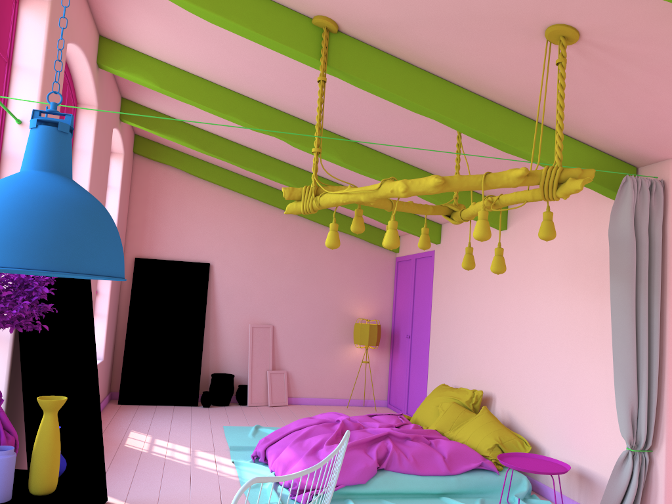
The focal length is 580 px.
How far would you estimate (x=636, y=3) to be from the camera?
2.95 m

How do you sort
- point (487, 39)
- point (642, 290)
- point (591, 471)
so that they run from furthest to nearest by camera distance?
1. point (591, 471)
2. point (642, 290)
3. point (487, 39)

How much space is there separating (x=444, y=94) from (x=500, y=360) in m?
3.37

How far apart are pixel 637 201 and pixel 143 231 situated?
717 cm

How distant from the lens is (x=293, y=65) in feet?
16.2

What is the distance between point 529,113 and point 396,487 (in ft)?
11.0

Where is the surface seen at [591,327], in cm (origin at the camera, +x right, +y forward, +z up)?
(223, 507, -60)

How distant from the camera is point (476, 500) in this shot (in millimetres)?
5236

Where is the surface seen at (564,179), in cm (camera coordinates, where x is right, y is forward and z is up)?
(127, 323, 44)

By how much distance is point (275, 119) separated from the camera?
603cm

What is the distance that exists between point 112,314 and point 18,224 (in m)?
7.30

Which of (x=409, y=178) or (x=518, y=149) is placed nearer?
(x=518, y=149)

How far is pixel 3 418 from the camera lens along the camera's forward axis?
2432 mm

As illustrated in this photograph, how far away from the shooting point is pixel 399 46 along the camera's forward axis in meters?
4.08

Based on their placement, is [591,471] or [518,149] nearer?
[518,149]

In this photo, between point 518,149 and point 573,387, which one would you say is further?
point 573,387

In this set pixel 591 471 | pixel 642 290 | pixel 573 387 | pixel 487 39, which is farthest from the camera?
pixel 573 387

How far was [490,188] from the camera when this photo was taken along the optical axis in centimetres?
333

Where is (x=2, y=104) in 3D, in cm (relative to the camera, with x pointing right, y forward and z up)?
(-200, 349, 92)

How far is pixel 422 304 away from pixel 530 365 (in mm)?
3033

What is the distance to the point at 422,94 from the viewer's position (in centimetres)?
426

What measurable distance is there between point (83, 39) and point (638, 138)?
179 inches

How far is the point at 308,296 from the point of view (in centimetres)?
976
